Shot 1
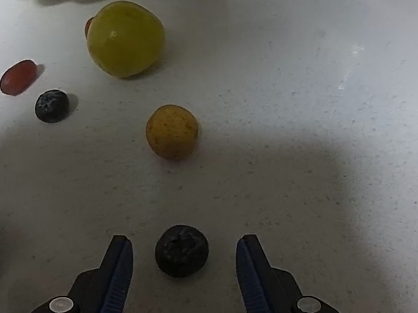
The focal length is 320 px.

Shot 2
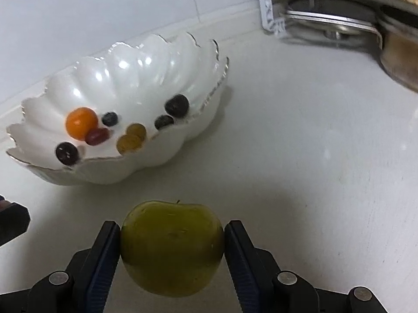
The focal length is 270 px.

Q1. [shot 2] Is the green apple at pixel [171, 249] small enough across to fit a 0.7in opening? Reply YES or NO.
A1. NO

